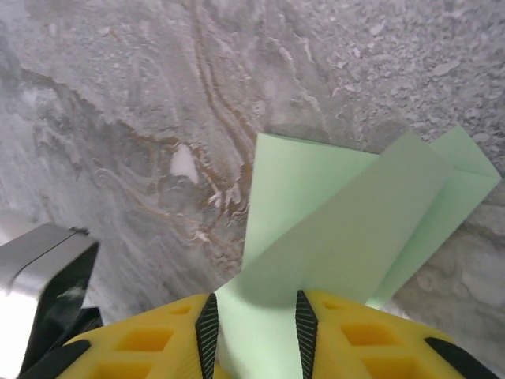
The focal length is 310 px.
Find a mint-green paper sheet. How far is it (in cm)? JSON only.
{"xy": [344, 221], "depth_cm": 9.8}
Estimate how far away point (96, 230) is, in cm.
23.0
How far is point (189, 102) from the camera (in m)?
0.15
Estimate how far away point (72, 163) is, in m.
0.24
